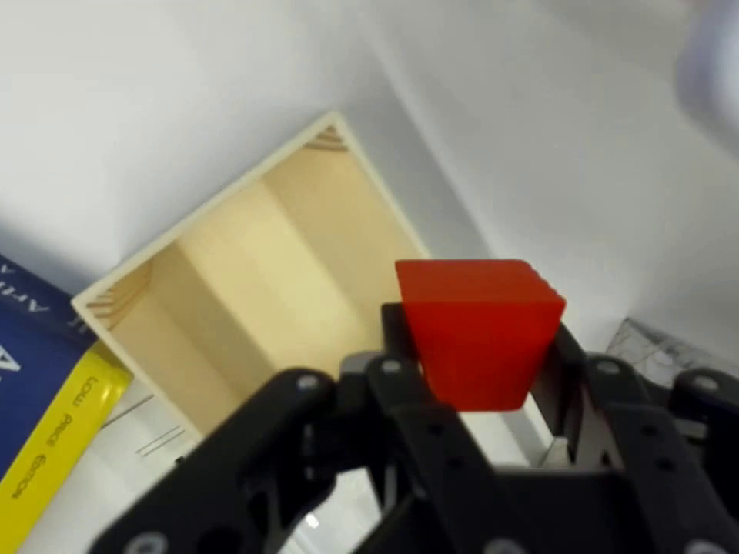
Query: Depth-wise, how much farther is pixel x=56, y=37 than pixel x=603, y=376?
[A] 12.7cm
[B] 18.6cm
[C] 27.1cm
Result: A
Query: Tell me if pixel x=696, y=274 is beyond 64cm from the camera.
[A] Yes
[B] No
Result: B
Query: Report the point-to-point distance between pixel x=326, y=128 and pixel x=449, y=313.
[A] 13.5cm
[B] 6.5cm
Result: A
Query: From the camera's point of view, is pixel x=332, y=388 or pixel x=449, y=313 farther away?
[A] pixel x=449, y=313
[B] pixel x=332, y=388
Result: A
Query: In this picture, how far from the camera is pixel x=326, y=128?
[A] 25.2cm
[B] 2.5cm
[C] 5.5cm
[D] 11.7cm
Result: A
Query: please estimate depth for pixel x=104, y=328
[A] 70.6cm
[B] 39.7cm
[C] 22.3cm
[D] 12.5cm
Result: C
Query: Measure the straight-line distance from pixel x=332, y=388 to pixel x=696, y=274.
[A] 27.9cm
[B] 13.1cm
Result: A
